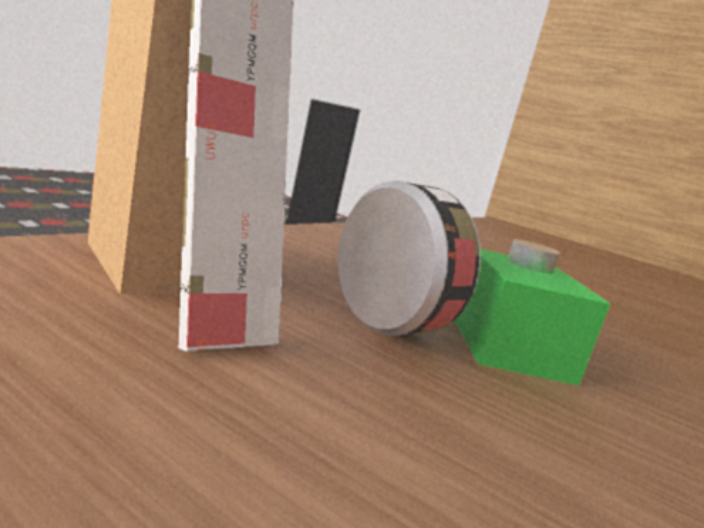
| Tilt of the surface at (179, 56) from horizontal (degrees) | 90 |
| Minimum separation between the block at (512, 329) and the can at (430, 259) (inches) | 0.5 |
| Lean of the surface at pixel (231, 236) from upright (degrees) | 17 |
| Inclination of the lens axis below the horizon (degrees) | 14 |
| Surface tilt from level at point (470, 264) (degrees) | 74 |
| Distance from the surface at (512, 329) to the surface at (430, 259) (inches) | 2.5 |
